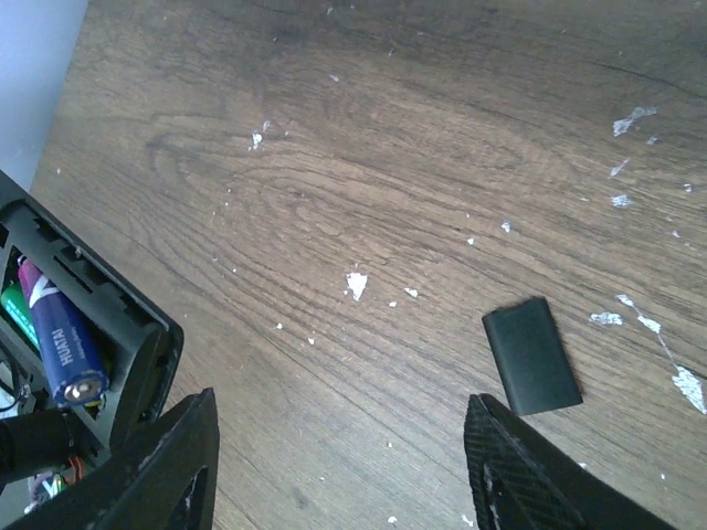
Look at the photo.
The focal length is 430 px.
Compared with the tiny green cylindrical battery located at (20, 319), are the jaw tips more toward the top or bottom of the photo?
The jaw tips are nearer the bottom of the photo than the tiny green cylindrical battery located at (20, 319).
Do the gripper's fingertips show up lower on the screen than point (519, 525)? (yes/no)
No.
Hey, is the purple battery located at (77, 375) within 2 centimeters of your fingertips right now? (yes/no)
no
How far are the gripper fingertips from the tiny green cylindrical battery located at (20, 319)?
8.7 centimeters in a straight line.
